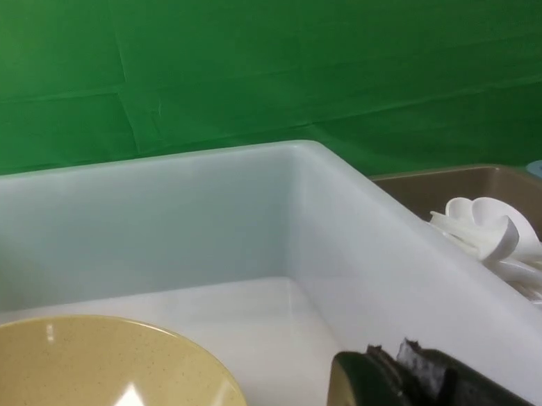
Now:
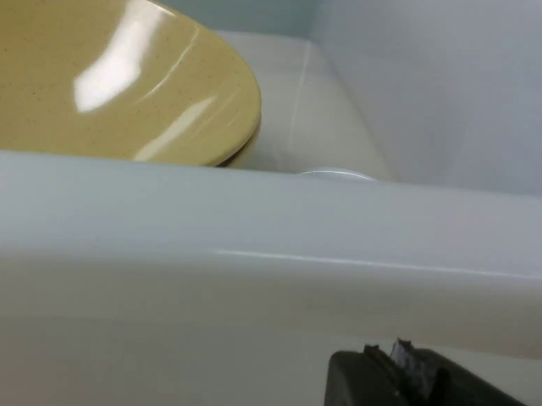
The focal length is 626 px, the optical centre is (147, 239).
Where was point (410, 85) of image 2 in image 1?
[374, 331]
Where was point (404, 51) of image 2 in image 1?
[361, 301]
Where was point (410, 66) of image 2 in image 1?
[369, 315]
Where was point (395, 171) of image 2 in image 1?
hidden
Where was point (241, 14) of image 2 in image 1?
[225, 268]
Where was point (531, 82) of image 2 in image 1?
[456, 349]
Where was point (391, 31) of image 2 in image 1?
[347, 283]
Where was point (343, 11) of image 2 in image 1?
[308, 257]
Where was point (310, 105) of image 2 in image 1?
[300, 346]
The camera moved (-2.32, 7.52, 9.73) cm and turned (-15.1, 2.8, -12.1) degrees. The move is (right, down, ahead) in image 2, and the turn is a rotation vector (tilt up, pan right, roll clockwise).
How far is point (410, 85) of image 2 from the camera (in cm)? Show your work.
Match in image 1: (374, 331)
Lens distortion: small
Without the rotation = (374, 331) rotated by (15.1, -2.8, 12.1) degrees = (331, 207)
Shift in y = 207 - 85 = 122 px
Pixels from centre = 207 - 239 = -32 px
Depth = (focal length * move down - pixels from centre * move ahead) / shift = (626 * 7.52 - (-32) * 9.73) / 122 = (4707.52 - (-311.36)) / 122 = 5018.88 / 122 = 41.1 cm
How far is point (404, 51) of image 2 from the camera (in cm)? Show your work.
Match in image 1: (361, 301)
Lens distortion: small
Without the rotation = (361, 301) rotated by (15.1, -2.8, 12.1) degrees = (327, 176)
Shift in y = 176 - 51 = 125 px
Pixels from centre = 176 - 239 = -63 px
Depth = (focal length * move down - pixels from centre * move ahead) / shift = (626 * 7.52 - (-63) * 9.73) / 125 = (4707.52 - (-612.99)) / 125 = 5320.51 / 125 = 42.6 cm
